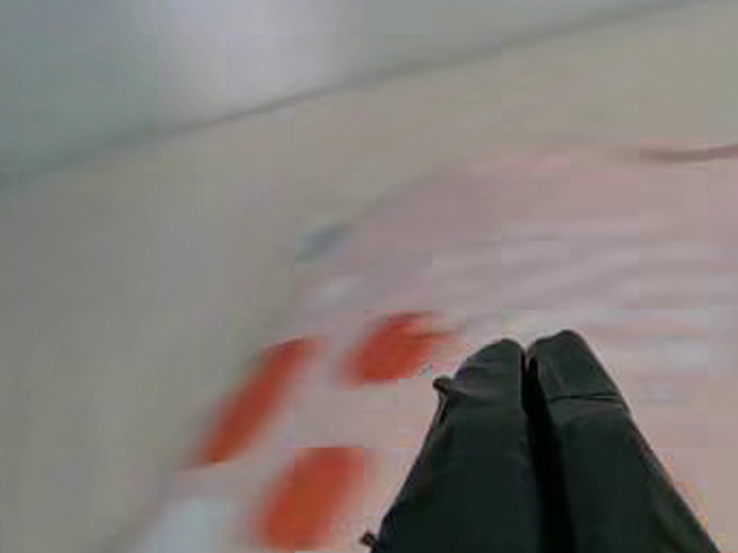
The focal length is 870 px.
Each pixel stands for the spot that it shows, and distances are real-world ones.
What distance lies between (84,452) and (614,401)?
0.537 metres

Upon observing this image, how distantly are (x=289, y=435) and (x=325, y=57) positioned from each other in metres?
0.602

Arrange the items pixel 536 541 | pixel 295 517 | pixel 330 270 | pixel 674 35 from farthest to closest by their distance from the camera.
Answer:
pixel 674 35
pixel 330 270
pixel 295 517
pixel 536 541

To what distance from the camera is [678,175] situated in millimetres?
412

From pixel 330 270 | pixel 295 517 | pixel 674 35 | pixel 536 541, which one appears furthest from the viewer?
pixel 674 35

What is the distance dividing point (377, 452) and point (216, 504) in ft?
0.214

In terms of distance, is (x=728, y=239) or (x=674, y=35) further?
(x=674, y=35)

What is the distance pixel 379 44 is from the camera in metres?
0.881

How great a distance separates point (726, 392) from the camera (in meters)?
0.314

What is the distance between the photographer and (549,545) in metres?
0.075

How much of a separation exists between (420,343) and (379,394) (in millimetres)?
29

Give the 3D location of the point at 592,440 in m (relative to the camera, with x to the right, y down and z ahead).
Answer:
(0.020, 0.015, 0.079)

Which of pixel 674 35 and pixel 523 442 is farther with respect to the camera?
pixel 674 35

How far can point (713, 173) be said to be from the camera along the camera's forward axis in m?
0.411

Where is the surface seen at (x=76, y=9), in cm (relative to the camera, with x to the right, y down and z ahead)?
(-27.2, -25.0, 85.9)

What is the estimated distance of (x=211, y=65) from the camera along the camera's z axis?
89.2 centimetres

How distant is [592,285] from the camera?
36.4 centimetres

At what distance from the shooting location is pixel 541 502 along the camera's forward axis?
78 millimetres

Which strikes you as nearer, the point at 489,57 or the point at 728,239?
the point at 728,239

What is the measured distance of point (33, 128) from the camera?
92.0cm

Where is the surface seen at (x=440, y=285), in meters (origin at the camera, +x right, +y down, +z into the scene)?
(0.032, 0.004, 0.392)

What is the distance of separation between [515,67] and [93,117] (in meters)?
0.424

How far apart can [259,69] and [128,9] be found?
0.132 meters
